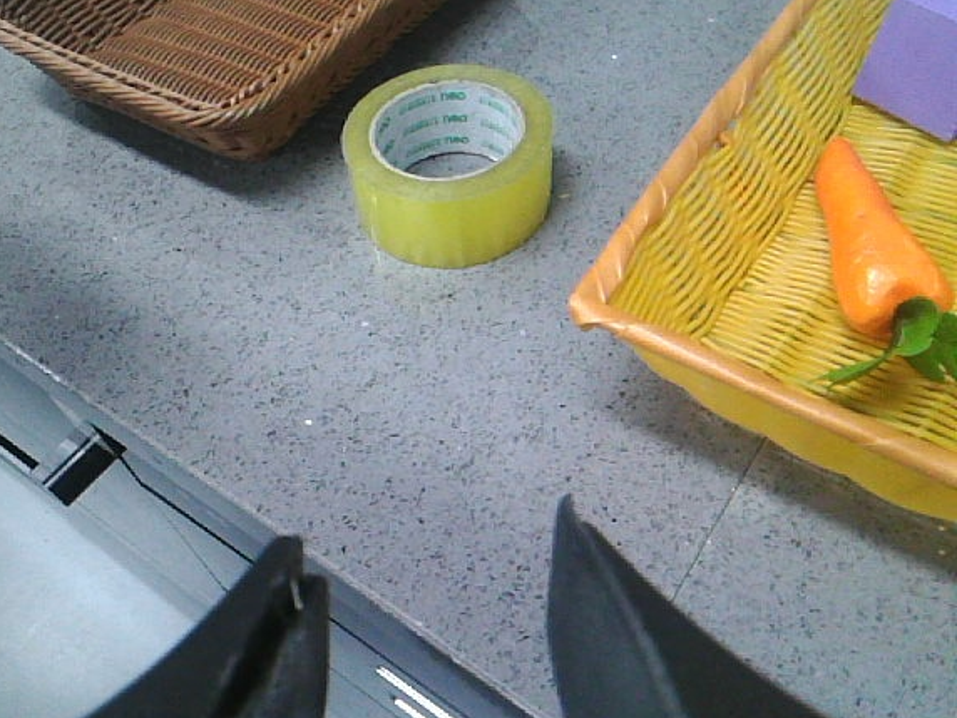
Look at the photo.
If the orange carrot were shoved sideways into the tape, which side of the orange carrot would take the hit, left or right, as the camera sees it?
Left
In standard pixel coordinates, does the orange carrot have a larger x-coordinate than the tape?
Yes
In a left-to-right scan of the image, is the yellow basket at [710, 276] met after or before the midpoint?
After
